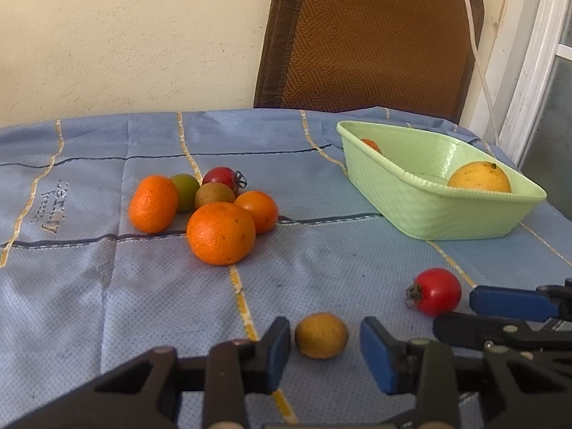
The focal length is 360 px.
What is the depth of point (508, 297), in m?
0.194
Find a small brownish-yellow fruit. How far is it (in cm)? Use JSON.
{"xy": [320, 335], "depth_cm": 15.0}
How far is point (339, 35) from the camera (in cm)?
42.0
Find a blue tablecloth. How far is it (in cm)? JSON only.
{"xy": [83, 287], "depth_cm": 15.8}
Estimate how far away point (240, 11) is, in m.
0.364
